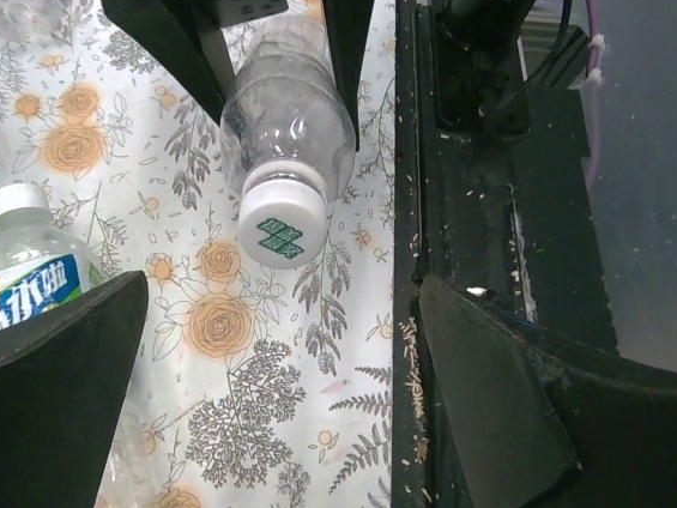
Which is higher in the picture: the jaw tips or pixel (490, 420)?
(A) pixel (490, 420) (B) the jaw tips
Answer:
(B) the jaw tips
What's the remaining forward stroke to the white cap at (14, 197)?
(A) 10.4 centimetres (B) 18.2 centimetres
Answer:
(A) 10.4 centimetres
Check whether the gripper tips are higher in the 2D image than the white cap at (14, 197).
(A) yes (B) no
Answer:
(B) no
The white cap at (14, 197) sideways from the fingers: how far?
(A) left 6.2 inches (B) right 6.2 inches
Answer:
(A) left 6.2 inches
